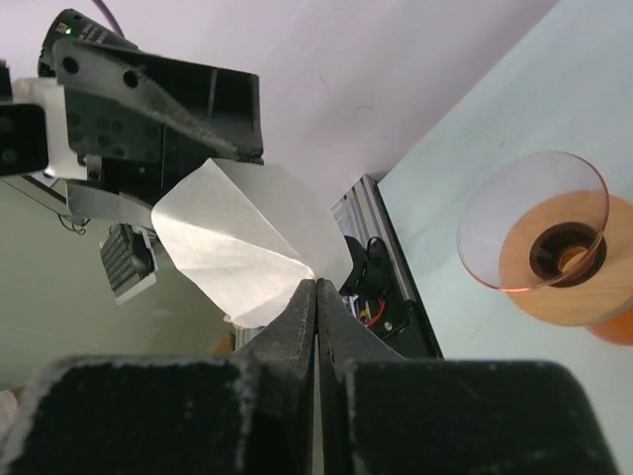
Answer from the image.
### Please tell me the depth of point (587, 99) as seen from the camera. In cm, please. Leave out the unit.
52.2

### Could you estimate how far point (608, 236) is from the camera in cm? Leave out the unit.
30.4

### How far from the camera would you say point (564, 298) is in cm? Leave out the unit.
31.3

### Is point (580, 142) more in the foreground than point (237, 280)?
nope

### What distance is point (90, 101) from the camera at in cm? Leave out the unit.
21.8

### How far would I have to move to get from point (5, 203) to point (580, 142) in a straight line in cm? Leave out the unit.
155.6

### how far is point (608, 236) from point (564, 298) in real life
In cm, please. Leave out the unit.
6.0

